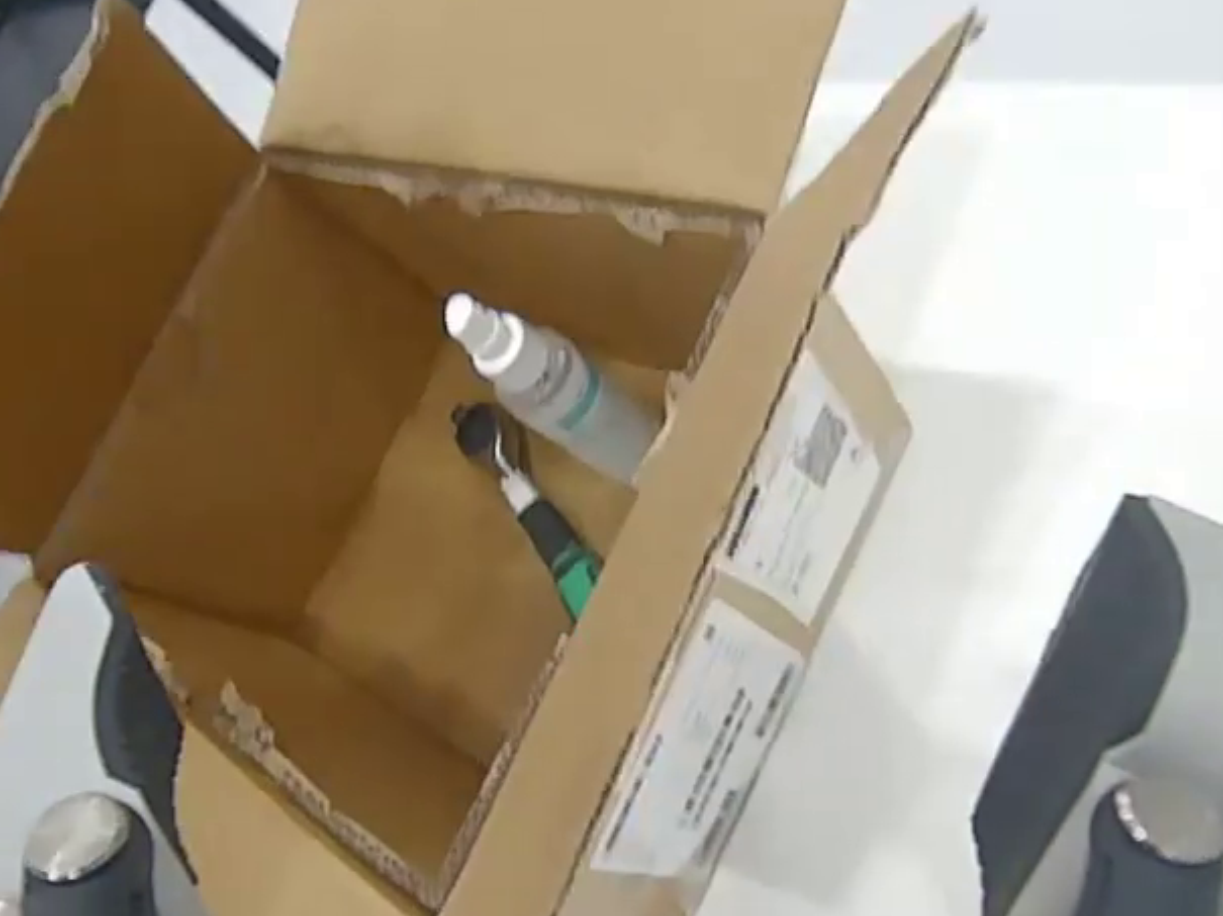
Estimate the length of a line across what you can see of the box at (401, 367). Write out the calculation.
Real span: about 37.5 cm
Endpoints: (8, 181), (841, 577)
Span in the image = sqrt((841 - 8)^2 + (577 - 181)^2) = 922 px
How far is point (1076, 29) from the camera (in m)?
1.229
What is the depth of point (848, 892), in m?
0.377
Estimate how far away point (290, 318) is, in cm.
50.4
